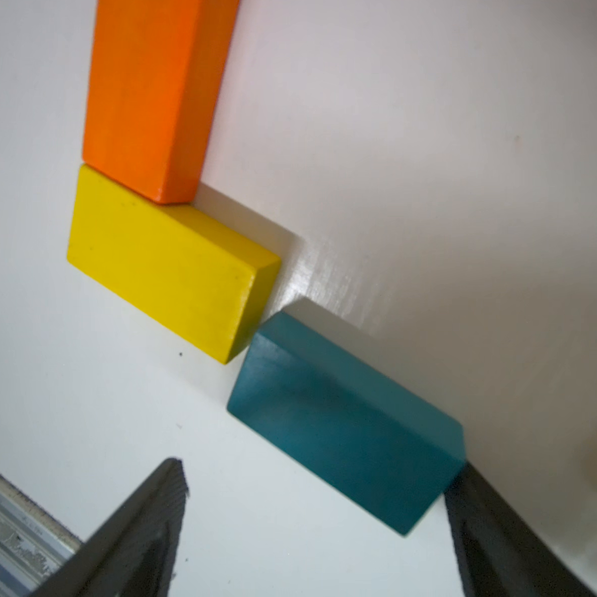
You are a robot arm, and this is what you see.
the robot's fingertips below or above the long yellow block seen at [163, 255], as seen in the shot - below
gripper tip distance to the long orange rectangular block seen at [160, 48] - 11.0 cm
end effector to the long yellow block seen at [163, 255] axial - 2.2 cm
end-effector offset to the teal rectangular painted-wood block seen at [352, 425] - right 1.0 cm, up 2.4 cm and back 0.2 cm
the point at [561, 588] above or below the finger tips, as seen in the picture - below
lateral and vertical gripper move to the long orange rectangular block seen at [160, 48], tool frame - left 3.5 cm and up 10.0 cm
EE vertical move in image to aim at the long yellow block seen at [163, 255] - up
